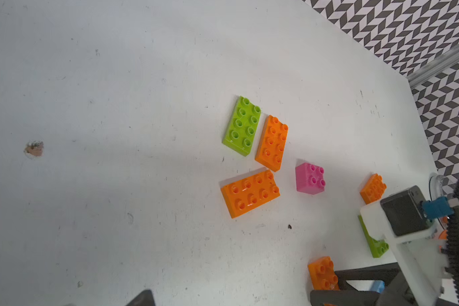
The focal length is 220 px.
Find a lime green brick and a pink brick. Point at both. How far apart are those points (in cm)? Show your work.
Lime green brick: at (246, 115), depth ≈ 26.7 cm
Pink brick: at (310, 182), depth ≈ 27.9 cm
Offset in the image plane ≈ 10.9 cm
Depth offset = 27.9 - 26.7 = 1.2 cm
Straight-line distance = √(offset in the image plane² + depth offset²) = √(10.9² + 1.2²) = 11.0 cm
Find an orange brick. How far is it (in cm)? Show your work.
Pixel: (274, 133)
Edge pixels: (260, 139), (284, 146)
Size in the image = √((284 - 260)² + (146 - 139)²) = 25 px
Real size ≈ 3.2 cm
Depth = focal length × real size / size in the image = 220 × 3.2 / 25 = 28.2 cm
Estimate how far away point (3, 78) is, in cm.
16.0
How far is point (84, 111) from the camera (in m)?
0.182
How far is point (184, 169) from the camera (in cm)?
21.5
